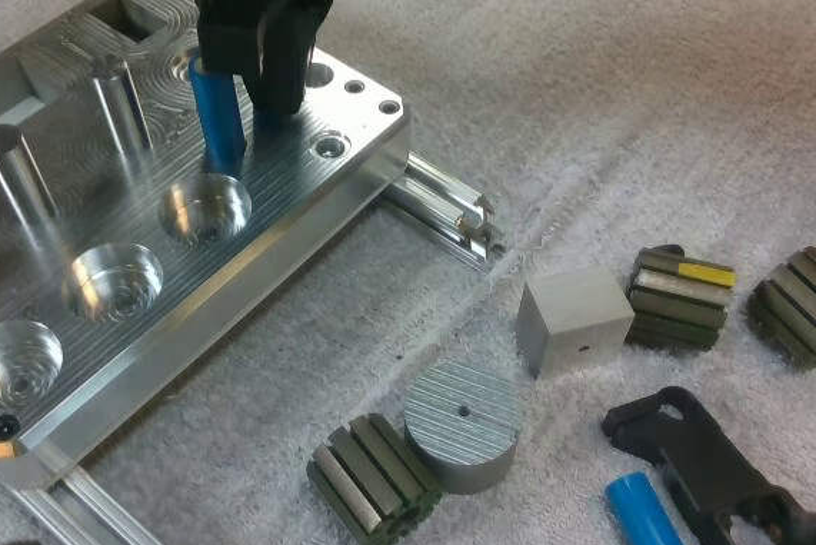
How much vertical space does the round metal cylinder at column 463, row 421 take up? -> approximately 0.028 metres
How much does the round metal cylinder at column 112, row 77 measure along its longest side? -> approximately 0.043 metres
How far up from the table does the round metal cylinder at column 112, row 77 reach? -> approximately 0.097 metres
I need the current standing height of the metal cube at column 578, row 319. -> approximately 0.036 metres
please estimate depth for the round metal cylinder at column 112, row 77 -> approximately 0.355 metres
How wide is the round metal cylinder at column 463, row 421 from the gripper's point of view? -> approximately 0.044 metres
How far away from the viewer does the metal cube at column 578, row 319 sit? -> approximately 0.364 metres
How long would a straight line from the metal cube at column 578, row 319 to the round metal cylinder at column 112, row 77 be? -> approximately 0.215 metres
